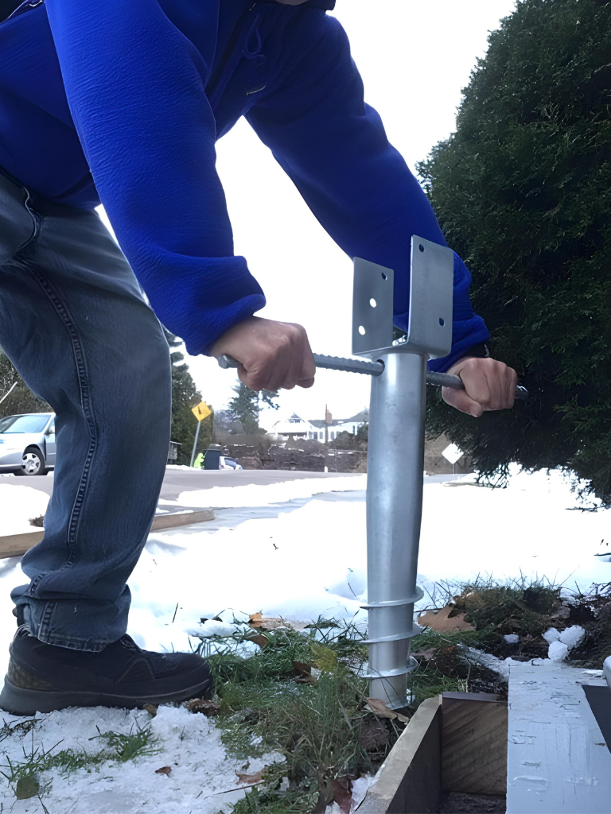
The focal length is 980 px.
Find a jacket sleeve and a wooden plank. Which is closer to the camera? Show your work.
Jacket sleeve: pixel (354, 168), depth ≈ 146.7 cm
Wooden plank: pixel (474, 743), depth ≈ 117.5 cm
Comparison: 117.5 < 146.7
Closer: wooden plank
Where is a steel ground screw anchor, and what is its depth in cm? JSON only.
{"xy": [398, 444], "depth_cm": 121.7}
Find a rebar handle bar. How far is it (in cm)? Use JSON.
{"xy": [375, 370], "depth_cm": 123.2}
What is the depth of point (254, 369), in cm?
105.7
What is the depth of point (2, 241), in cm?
132.0
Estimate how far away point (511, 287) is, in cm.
177.6
